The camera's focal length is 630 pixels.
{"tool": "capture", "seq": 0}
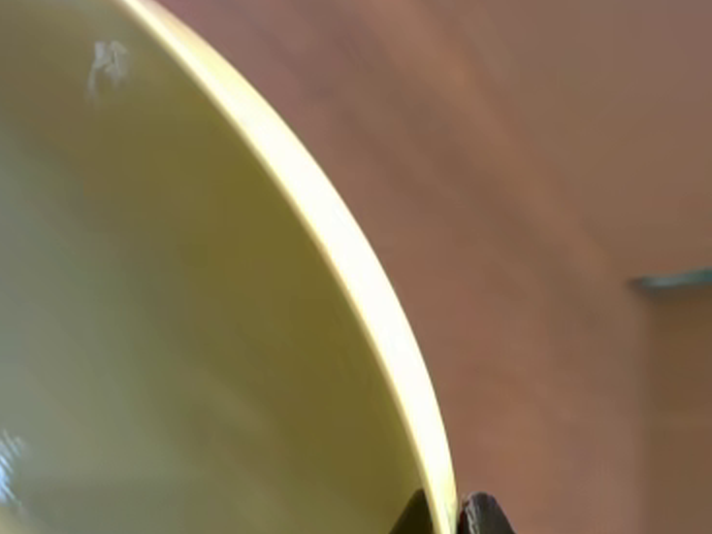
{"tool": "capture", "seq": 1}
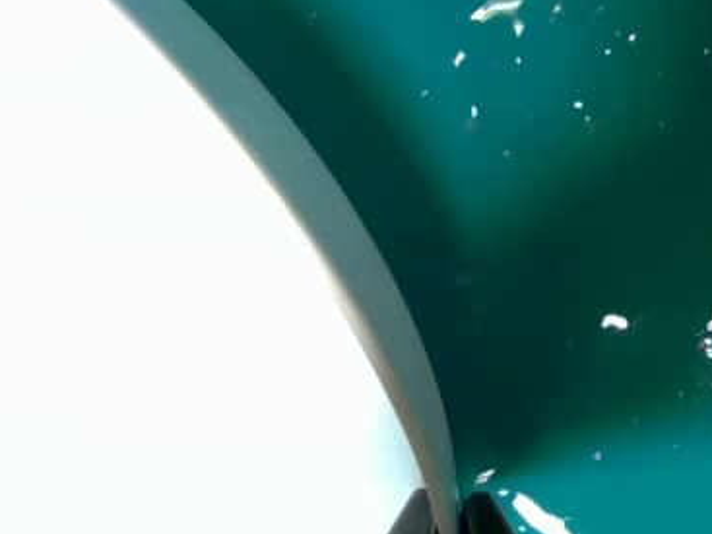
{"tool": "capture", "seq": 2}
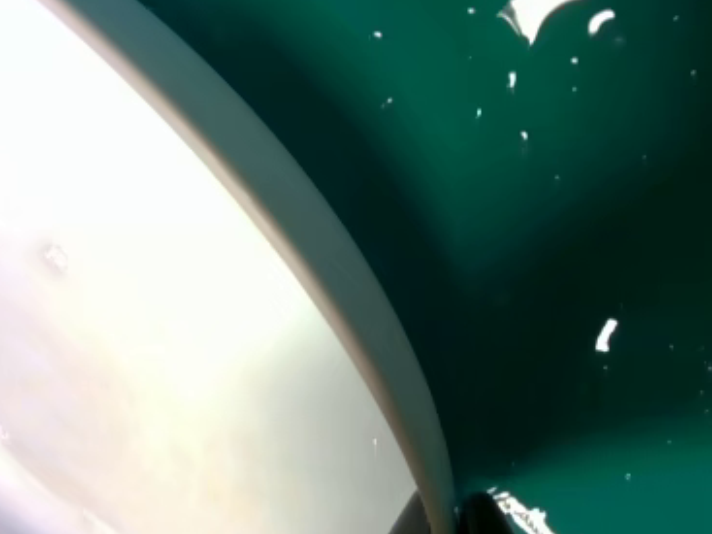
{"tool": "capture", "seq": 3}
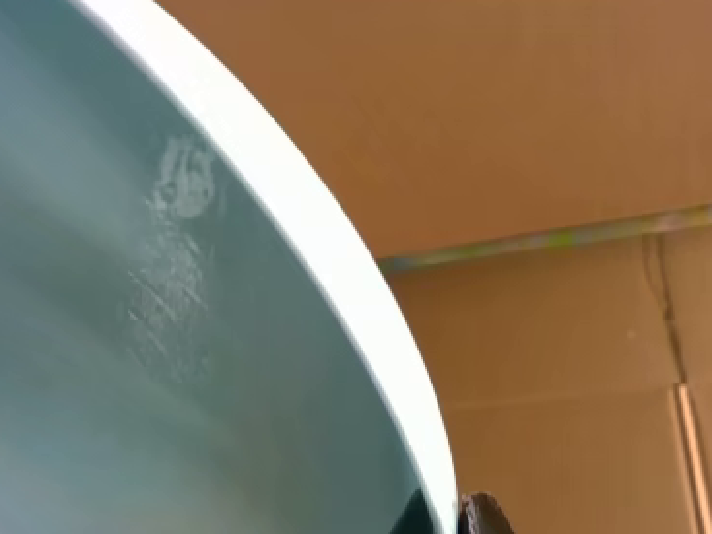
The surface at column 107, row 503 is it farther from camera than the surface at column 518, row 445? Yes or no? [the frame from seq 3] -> no
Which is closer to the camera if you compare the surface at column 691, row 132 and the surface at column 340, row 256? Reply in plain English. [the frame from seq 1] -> The surface at column 691, row 132, I think.
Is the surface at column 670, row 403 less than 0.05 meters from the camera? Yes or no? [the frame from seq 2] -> no
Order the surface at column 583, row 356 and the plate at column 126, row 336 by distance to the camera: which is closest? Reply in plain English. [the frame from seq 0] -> That's the plate at column 126, row 336.
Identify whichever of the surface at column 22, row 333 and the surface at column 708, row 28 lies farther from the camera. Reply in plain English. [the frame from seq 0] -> Probably the surface at column 708, row 28.
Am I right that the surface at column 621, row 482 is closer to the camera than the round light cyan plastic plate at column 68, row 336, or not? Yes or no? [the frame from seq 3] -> no
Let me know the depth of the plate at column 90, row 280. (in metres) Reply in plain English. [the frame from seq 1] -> Depth: 0.123 meters.
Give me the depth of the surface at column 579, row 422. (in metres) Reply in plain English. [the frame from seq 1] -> Roughly 0.093 meters from the viewpoint.
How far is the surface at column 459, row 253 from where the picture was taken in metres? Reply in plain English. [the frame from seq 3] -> Its depth is about 0.855 meters.
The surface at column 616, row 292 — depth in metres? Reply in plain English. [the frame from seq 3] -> Maybe 0.748 meters.
